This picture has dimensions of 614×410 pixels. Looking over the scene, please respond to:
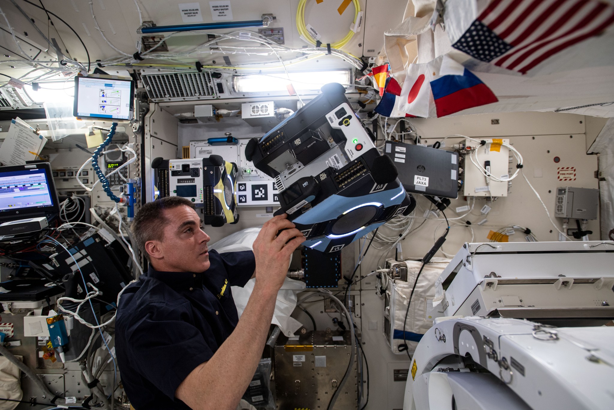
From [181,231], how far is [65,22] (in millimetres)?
2080

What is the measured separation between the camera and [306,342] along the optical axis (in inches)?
90.4

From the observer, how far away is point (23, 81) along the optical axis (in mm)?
2463

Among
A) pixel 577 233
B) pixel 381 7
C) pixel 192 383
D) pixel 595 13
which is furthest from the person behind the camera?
pixel 577 233

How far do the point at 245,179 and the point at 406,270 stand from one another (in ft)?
6.00

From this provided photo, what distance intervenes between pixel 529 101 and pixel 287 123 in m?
0.94

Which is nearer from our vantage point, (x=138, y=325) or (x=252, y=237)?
(x=138, y=325)

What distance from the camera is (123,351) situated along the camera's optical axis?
131cm

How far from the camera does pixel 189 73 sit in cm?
231

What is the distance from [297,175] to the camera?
1.10 m

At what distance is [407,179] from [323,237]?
1.38 m

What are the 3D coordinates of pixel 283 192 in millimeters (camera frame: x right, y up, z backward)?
(-101, 52, -1070)

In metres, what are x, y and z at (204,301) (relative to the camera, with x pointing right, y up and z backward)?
(-0.62, -0.58, -1.52)

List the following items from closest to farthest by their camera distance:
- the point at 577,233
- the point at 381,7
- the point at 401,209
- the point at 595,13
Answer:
the point at 595,13 → the point at 401,209 → the point at 381,7 → the point at 577,233

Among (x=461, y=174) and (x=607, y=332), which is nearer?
(x=607, y=332)

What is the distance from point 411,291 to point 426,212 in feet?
2.69

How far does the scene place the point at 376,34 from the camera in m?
2.01

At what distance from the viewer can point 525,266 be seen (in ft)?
4.32

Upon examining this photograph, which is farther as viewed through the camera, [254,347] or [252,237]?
[252,237]

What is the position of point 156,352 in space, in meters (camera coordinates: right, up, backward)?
(-0.64, -0.62, -1.07)

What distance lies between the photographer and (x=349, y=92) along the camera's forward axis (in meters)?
2.29

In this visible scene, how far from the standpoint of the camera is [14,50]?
89.3 inches

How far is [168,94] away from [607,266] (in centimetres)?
340
